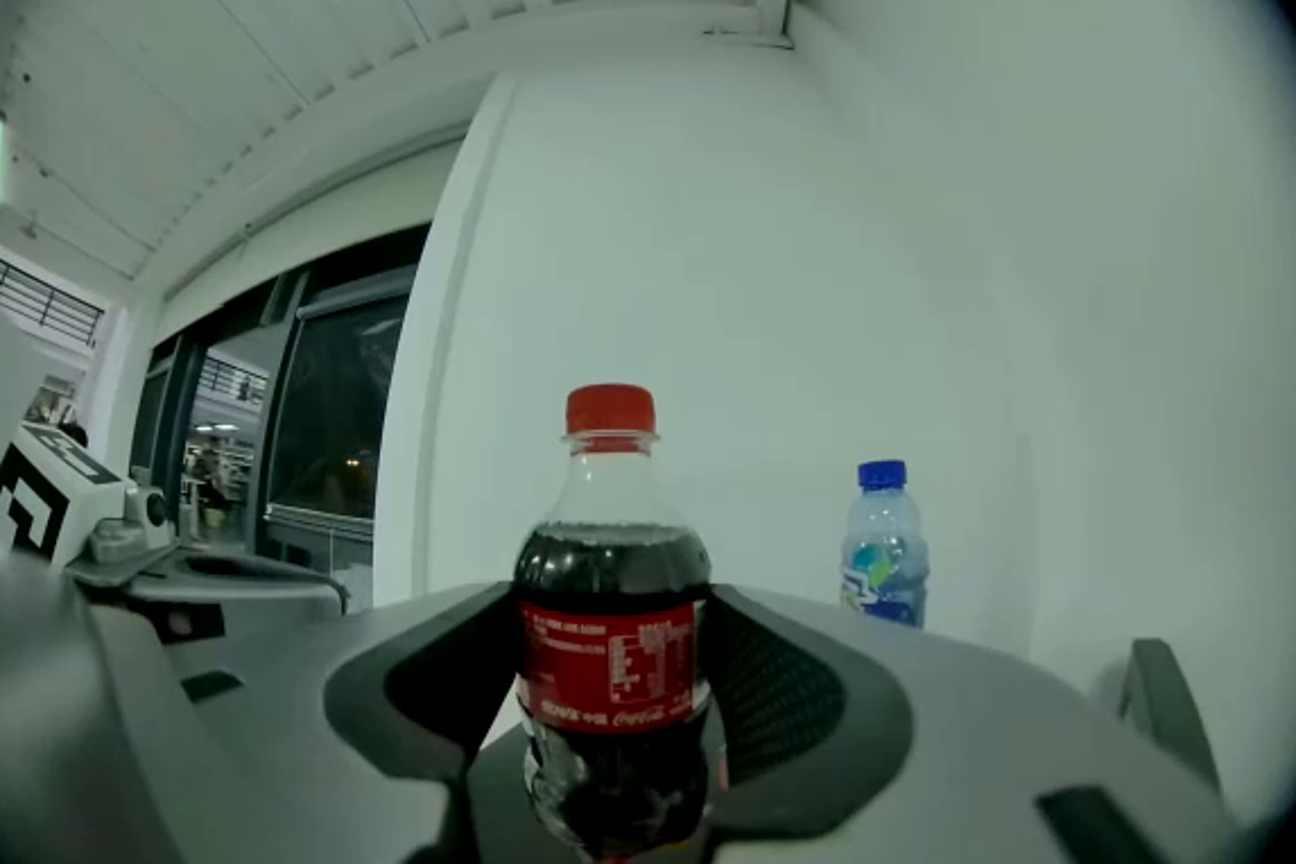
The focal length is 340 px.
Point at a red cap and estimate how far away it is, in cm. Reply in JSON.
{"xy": [611, 412], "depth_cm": 9.7}
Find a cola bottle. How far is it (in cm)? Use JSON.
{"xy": [616, 688], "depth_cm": 7.2}
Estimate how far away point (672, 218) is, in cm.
57.0
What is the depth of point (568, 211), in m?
0.614
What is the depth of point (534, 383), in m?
0.540
